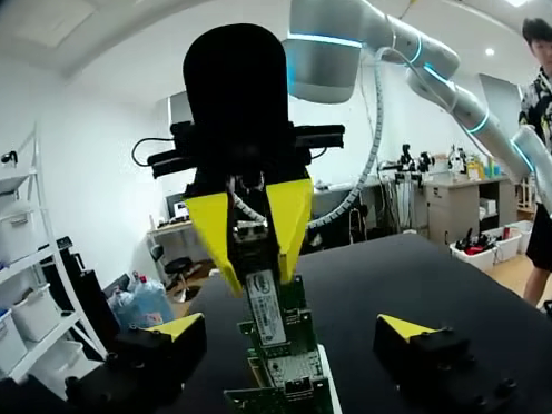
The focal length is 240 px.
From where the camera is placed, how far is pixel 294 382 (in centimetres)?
10.4

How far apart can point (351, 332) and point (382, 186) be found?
2.503 meters

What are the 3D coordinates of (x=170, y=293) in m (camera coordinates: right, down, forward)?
(-1.230, 0.960, 2.377)

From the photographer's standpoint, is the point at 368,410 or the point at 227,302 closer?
the point at 368,410

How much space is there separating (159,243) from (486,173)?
3872mm

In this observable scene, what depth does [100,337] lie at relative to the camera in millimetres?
1141

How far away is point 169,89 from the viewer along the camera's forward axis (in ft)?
9.056

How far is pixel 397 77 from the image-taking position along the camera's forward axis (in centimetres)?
259.9

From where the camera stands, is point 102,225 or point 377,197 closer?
point 102,225

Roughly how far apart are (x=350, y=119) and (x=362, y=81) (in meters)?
0.615

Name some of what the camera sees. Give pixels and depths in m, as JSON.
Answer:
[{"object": "port", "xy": [298, 385], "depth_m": 0.102}]

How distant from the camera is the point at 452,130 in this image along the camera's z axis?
255.0 centimetres

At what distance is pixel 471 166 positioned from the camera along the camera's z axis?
1.593m

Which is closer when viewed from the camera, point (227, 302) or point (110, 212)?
point (227, 302)

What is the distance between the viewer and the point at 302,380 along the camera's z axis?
106 millimetres

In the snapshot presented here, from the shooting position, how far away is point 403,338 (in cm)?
6.8

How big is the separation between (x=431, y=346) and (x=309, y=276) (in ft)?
1.737

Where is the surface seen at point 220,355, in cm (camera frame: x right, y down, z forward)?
(-9.8, 24.8, 33.1)
